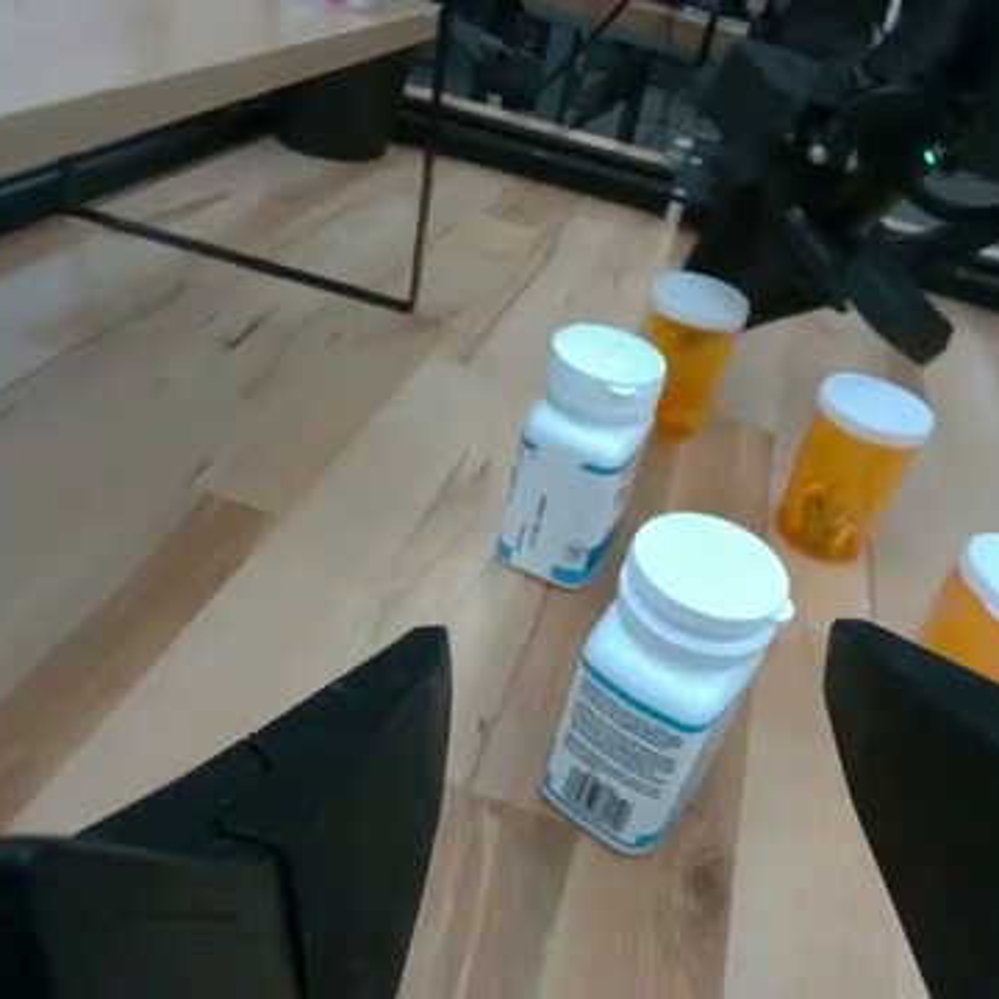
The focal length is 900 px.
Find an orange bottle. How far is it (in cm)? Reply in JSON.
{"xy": [853, 459], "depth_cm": 34.7}
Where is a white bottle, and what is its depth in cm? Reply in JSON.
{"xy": [672, 681], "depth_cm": 21.2}
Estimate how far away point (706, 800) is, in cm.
26.4
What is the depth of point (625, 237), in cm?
65.3
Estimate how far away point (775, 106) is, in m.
0.349
